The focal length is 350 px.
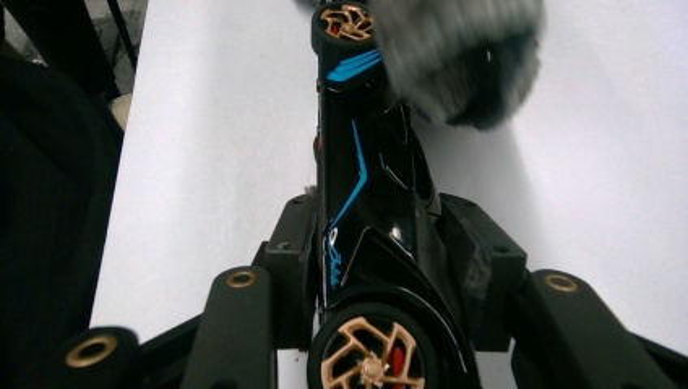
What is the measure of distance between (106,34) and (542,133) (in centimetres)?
141.9

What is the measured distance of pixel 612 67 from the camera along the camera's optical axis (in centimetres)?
18.1

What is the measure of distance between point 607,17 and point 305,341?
0.242 metres

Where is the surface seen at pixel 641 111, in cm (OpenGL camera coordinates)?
(14.3, 4.0, -16.8)

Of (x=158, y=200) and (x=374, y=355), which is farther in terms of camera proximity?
(x=158, y=200)

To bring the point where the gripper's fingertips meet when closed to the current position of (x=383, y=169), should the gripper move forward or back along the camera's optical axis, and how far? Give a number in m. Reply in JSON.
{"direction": "back", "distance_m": 0.024}

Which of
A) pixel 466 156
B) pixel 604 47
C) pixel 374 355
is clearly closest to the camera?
pixel 374 355

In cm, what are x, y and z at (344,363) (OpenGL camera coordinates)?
(0.0, -3.2, -6.6)

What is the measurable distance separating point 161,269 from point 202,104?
0.083 meters

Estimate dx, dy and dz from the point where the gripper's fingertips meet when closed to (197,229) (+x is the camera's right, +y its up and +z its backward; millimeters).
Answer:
(-68, -8, -30)

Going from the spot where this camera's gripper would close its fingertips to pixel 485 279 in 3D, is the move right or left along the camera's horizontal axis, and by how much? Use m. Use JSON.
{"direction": "right", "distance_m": 0.020}

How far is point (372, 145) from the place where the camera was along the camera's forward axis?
3.59 inches

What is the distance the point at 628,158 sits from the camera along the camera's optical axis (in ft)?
0.509

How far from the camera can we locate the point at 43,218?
21.1cm

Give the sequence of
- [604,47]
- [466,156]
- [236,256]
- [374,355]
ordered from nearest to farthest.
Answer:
[374,355], [236,256], [466,156], [604,47]

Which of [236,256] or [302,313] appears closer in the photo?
[302,313]

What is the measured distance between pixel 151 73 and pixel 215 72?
0.110 feet

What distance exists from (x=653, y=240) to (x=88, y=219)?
28.8cm

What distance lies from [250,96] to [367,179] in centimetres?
11.2

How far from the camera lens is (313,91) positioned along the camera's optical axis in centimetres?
17.6

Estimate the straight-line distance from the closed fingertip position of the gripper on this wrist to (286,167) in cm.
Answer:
5.8

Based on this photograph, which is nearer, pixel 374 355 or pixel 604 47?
pixel 374 355

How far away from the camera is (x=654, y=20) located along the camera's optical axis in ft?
0.648

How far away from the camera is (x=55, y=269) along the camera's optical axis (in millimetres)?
201

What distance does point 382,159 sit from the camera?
0.294ft

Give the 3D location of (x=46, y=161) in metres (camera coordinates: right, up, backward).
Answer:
(-0.196, 0.022, -0.230)

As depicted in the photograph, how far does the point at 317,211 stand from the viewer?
0.090 meters
